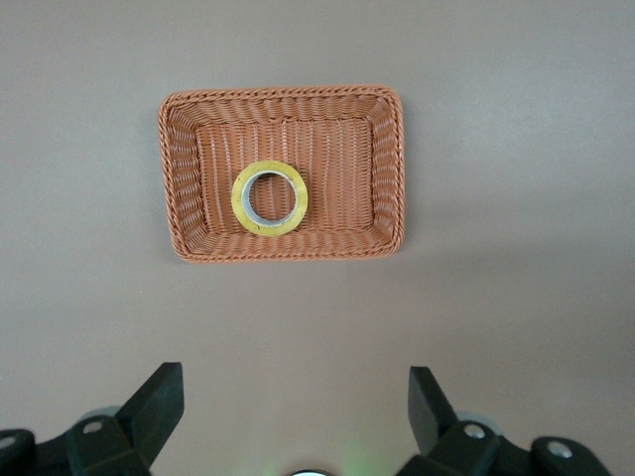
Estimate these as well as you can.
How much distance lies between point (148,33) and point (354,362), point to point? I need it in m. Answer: 0.624 m
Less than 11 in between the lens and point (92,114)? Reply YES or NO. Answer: NO
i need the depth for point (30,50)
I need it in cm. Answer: 58.3 cm
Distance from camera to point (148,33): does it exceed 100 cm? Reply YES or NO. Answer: NO
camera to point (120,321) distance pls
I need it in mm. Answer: 656 mm
